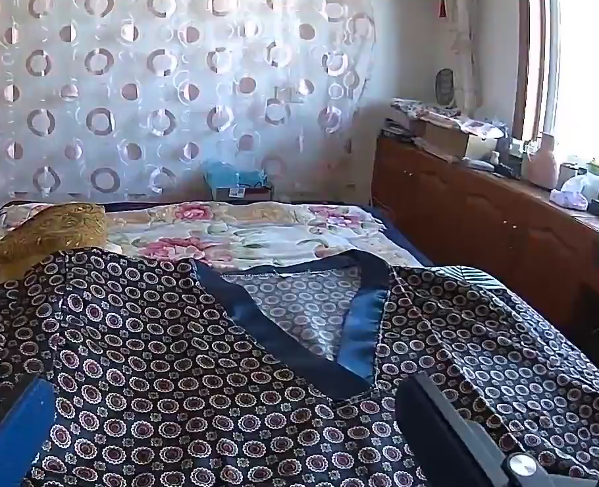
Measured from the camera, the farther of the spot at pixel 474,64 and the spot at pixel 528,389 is the spot at pixel 474,64.
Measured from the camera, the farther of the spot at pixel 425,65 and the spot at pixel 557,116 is the spot at pixel 425,65.
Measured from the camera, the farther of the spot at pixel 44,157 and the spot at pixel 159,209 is the spot at pixel 44,157.
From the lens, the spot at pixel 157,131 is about 6 feet away.
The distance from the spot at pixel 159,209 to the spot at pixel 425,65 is 6 feet.
